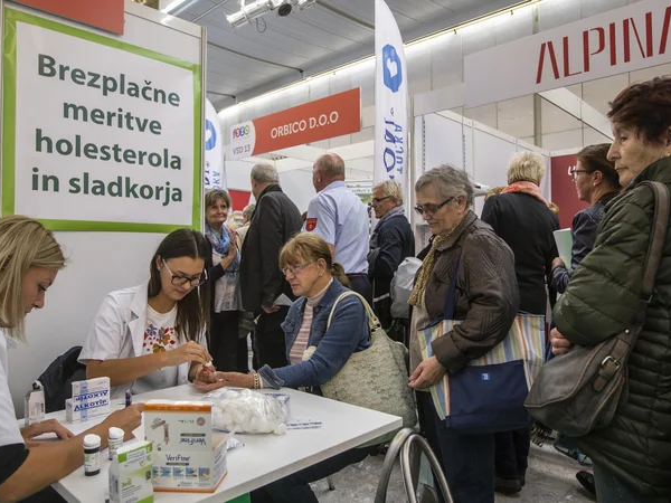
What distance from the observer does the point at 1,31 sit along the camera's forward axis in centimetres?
192

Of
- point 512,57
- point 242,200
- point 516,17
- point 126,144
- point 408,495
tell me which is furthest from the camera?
point 242,200

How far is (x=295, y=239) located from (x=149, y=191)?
0.72m

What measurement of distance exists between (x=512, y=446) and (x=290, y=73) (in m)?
9.56

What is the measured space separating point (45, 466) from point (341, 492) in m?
1.71

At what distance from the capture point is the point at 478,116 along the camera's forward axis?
953 centimetres

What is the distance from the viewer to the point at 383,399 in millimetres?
1824

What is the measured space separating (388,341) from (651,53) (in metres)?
1.93

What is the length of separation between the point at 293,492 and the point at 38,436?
760 mm

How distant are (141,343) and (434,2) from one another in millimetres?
6888

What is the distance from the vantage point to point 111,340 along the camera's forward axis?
6.02 ft

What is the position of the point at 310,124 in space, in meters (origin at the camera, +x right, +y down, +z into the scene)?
(-0.24, -1.25, 5.15)

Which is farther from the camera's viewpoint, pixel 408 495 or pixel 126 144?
pixel 126 144

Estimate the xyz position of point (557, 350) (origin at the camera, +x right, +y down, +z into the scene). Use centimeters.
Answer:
(55, 25, 125)

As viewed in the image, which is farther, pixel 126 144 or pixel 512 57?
pixel 512 57

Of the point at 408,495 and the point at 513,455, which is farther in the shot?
the point at 513,455

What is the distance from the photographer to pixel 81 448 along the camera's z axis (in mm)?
1202

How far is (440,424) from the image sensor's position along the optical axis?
1.78m

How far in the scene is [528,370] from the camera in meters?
1.67

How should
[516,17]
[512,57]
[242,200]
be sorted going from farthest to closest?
[242,200] > [516,17] > [512,57]

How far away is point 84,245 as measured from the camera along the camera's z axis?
2123 mm

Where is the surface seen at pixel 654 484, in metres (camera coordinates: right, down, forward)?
(0.65, 0.48, 1.01)

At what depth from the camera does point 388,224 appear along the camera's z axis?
124 inches
